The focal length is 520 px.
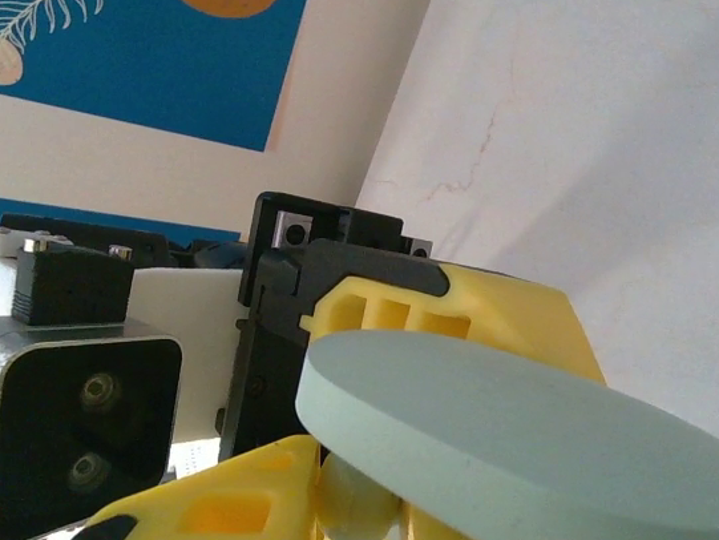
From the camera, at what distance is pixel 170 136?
0.643 m

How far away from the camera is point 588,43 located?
42.1 centimetres

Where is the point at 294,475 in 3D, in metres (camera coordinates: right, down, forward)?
(-0.009, 0.029, 0.074)

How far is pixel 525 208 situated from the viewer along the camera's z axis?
0.460m

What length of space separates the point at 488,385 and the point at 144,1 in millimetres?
630

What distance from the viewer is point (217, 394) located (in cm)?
15.6

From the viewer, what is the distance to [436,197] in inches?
22.51

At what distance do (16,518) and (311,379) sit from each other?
7.5cm

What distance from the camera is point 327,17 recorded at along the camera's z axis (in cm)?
64.2

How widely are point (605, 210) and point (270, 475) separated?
0.381 metres

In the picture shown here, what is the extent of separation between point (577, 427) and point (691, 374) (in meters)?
0.326

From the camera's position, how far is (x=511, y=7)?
1.645 feet

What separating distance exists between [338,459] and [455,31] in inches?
22.94

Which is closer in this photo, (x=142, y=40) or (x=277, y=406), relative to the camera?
(x=277, y=406)

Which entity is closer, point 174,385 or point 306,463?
point 306,463

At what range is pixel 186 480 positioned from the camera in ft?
0.235

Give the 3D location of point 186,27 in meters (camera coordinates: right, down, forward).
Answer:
(-0.197, -0.277, 0.588)

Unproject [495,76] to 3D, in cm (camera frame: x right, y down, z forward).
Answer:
(13.3, -19.0, 51.1)

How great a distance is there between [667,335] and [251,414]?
1.007 ft

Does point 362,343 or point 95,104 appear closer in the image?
point 362,343

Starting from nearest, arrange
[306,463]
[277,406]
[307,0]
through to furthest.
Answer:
[306,463] → [277,406] → [307,0]

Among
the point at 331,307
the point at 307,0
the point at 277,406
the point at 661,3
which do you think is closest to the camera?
the point at 331,307

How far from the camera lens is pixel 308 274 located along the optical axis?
12.8cm
